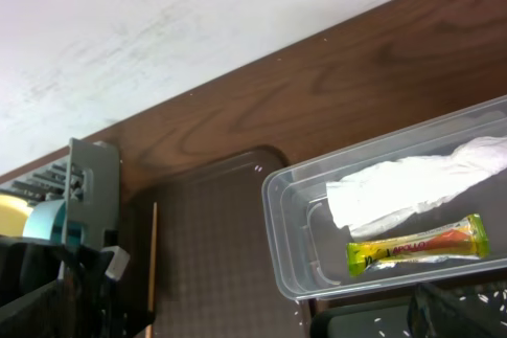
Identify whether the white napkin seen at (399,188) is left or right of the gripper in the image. right
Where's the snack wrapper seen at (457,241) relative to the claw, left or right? right
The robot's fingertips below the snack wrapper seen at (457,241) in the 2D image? yes
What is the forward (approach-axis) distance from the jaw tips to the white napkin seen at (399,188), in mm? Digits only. 261
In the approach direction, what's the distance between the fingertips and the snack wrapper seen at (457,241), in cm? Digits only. 21.2
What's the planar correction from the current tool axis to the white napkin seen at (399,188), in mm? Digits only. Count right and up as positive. (173, -82)
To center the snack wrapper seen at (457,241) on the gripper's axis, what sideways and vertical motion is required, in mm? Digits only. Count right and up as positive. (217, -116)
